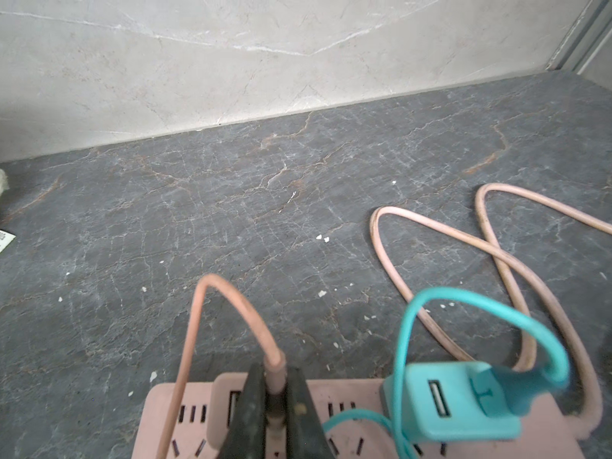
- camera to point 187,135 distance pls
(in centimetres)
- That's 33.9 centimetres.
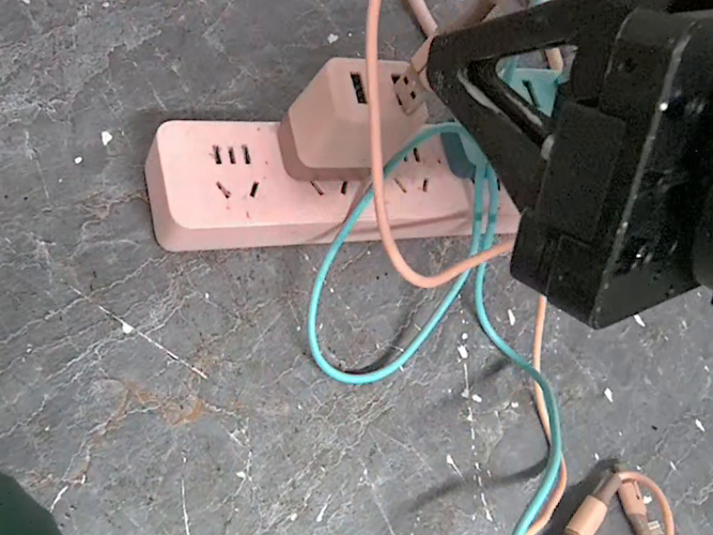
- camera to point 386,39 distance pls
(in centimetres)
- That's 39.6 centimetres.
